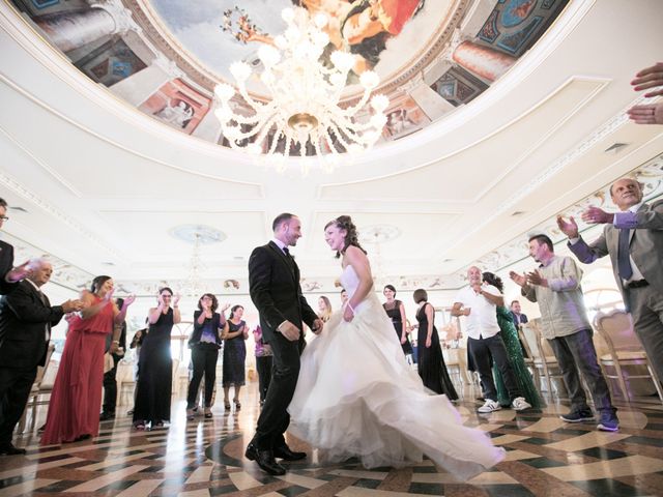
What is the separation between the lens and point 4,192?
7.05 metres

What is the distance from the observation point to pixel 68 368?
3273 millimetres

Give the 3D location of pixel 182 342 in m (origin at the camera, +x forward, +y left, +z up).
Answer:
(12.77, 5.46, -3.44)

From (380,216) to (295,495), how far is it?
8360 mm

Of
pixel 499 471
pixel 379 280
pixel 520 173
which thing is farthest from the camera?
pixel 379 280

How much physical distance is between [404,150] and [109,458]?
618 centimetres

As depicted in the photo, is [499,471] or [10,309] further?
[10,309]

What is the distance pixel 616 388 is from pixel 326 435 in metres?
5.17

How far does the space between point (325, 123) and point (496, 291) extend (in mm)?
3337

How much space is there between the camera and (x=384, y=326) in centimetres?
224

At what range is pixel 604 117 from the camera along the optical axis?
19.4ft

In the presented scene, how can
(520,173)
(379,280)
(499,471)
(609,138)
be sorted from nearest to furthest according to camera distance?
(499,471) < (609,138) < (520,173) < (379,280)

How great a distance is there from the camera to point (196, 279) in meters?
12.1

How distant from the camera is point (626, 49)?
457 cm

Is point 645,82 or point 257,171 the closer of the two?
point 645,82

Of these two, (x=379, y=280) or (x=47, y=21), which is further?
(x=379, y=280)

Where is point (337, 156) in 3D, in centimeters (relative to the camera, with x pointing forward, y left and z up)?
(566, -9, 149)

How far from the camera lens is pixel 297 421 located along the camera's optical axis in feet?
6.40

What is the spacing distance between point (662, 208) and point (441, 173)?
214 inches

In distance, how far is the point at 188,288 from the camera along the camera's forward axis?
43.2ft

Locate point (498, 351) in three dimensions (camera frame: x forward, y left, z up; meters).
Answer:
(3.97, -1.91, -1.18)

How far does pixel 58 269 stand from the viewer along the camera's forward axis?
432 inches

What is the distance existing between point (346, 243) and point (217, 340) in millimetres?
3331
